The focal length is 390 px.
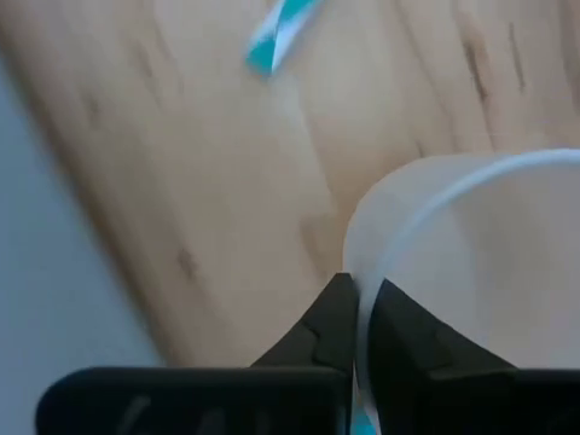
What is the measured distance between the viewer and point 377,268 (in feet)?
0.278

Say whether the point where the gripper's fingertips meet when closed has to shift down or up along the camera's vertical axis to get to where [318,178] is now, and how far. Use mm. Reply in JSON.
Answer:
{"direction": "up", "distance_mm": 39}

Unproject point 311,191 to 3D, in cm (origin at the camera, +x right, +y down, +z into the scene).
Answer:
(1.1, -1.3, 19.8)

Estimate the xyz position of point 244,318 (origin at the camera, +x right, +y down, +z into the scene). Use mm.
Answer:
(-23, 53, 209)

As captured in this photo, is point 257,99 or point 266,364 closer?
point 266,364

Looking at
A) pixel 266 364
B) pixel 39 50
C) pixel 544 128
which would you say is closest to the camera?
pixel 266 364

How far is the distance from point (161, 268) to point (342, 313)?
0.141 metres

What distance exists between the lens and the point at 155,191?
191 mm

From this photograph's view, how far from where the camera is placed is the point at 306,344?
6.5 centimetres

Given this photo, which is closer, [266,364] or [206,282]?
[266,364]

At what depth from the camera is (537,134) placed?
20.2 centimetres

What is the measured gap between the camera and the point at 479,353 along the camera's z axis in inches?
2.37

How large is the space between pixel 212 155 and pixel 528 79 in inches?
6.59

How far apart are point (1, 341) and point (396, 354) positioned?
0.678ft

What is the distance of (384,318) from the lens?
7.7 centimetres

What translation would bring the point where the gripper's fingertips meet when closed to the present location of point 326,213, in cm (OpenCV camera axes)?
(0.1, -2.1, 9.3)

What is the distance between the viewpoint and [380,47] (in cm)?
18.6

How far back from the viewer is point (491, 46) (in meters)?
0.191

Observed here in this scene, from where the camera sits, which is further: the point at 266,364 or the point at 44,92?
the point at 44,92

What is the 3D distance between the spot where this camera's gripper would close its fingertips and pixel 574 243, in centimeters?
7.6

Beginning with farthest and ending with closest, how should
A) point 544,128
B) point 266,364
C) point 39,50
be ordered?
point 544,128
point 39,50
point 266,364

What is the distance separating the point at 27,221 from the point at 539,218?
0.698ft

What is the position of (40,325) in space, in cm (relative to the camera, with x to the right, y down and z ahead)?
(-12.0, 5.2, 19.7)

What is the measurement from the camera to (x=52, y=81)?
17.7cm

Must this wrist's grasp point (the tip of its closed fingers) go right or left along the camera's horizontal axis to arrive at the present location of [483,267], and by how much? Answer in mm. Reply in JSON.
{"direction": "right", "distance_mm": 57}

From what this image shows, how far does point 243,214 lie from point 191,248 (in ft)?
0.101

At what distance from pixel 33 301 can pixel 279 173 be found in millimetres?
132
